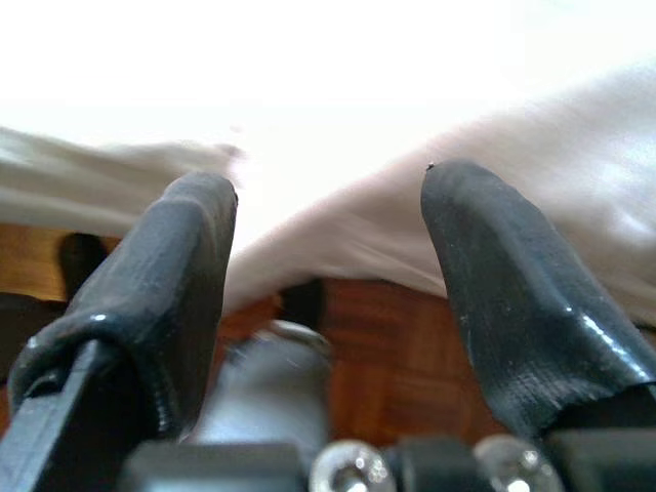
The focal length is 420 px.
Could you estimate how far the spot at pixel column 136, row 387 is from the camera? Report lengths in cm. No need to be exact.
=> 6 cm
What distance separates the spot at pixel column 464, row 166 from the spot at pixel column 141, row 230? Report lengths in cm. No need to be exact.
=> 6 cm
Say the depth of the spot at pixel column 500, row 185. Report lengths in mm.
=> 74 mm
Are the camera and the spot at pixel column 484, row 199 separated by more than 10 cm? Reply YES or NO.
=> NO
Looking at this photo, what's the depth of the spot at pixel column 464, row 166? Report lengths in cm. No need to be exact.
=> 8 cm
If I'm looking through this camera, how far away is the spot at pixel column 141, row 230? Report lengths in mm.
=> 63 mm
